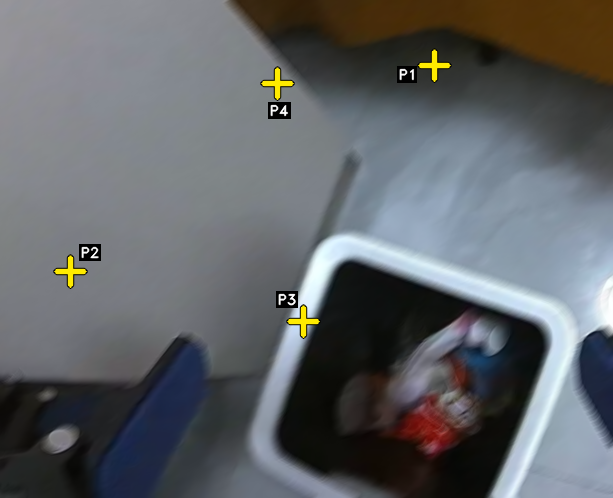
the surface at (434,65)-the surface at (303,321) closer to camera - the surface at (303,321)
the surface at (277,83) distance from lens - 42.1 centimetres
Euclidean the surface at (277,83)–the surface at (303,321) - 22.5 centimetres
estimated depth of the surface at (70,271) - 29.3 centimetres
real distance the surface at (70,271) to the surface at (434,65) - 59.8 centimetres
